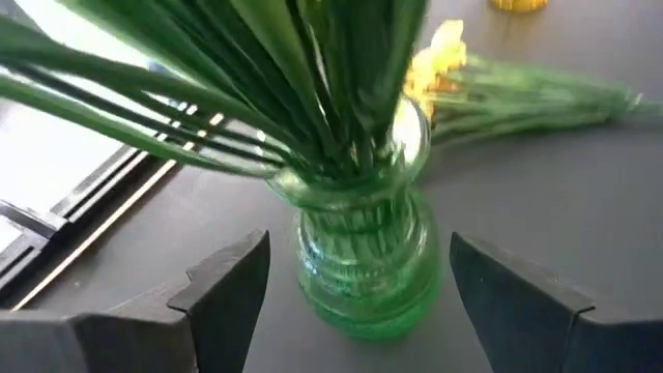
[request] Tell me: point (546, 206) or point (235, 191), which is nearer the camera?
[reply] point (546, 206)
[request] What depth does the camera see point (33, 225) at? Answer in meters.
[reply] 0.26
[request] From where this photo was taken, how far away is point (460, 156)? Answer in meters.
[reply] 0.25
[request] Quick one: depth of point (213, 217)? Answer in meters.
[reply] 0.26
[request] Tell me: point (202, 214) or point (135, 314), which is nearer the camera?
[reply] point (135, 314)
[request] How far would I have to move to get from point (213, 217) to point (135, 314) in a straight line? Answer in meters.
[reply] 0.21
